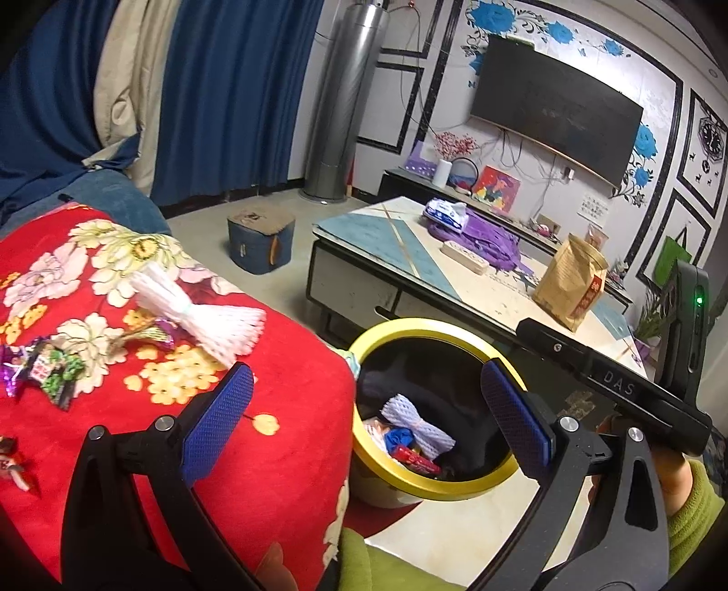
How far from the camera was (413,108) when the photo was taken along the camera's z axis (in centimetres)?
193.3

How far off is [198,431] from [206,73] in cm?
192.5

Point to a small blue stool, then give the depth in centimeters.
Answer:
(262, 239), 118.1 centimeters

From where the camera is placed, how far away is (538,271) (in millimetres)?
979

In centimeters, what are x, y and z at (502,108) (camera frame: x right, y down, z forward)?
(100.0, -130.4, 152.7)

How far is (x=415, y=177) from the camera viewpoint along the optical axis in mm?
1878

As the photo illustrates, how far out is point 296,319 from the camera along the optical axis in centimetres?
111.0

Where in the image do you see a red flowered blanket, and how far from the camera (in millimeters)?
(282, 409), 187 millimeters

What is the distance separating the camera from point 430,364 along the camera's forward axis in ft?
1.483

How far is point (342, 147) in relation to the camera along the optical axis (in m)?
2.087

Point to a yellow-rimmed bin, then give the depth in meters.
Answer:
(401, 330), 0.407 meters

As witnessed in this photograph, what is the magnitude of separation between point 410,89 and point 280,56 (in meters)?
1.077

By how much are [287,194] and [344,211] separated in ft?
1.735

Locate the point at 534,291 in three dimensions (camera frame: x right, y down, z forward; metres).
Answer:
(0.543, 0.005, 0.773)

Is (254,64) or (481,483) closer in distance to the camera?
(481,483)

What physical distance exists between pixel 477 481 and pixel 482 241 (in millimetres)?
886

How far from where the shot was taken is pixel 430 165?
198.3 centimetres

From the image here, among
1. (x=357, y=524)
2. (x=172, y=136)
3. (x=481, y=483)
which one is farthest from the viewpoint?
(x=172, y=136)

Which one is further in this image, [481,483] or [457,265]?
[457,265]

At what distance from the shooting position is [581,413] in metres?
0.581

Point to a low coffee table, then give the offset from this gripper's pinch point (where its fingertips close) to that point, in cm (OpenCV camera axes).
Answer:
(410, 268), offset (12.6, -9.1, 62.0)

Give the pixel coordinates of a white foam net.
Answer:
(200, 312)
